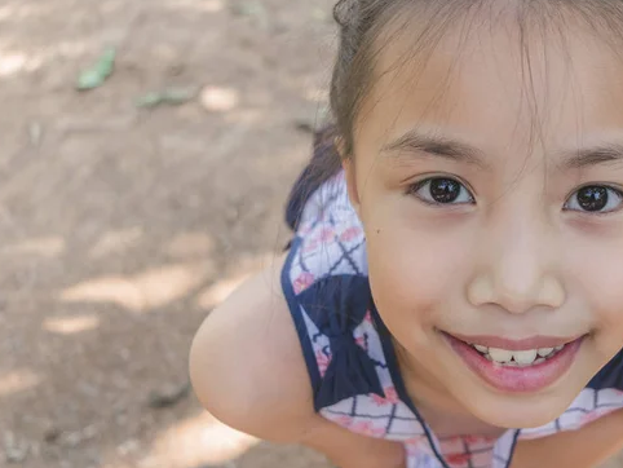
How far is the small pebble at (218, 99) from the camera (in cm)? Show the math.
Edges: (199, 98), (239, 100)
Physical span ≈ 3.8 cm
Apparent span = √((239 - 199)² + (100 - 98)²) = 40 px
Focal length ≈ 930 px
Depth = focal length · physical span / apparent span = 930 · 3.8 / 40 = 88.3 cm
